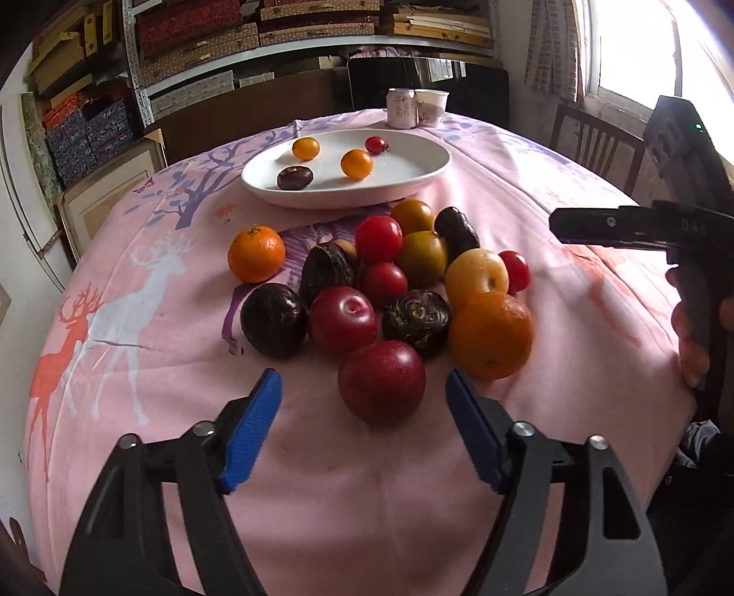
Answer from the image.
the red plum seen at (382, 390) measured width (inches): 1.5
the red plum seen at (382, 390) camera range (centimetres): 11.2
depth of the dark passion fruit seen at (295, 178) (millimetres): 292
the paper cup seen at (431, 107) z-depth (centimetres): 48.0
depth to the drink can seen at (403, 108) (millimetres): 480
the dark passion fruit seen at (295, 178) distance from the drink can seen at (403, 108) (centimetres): 35.8
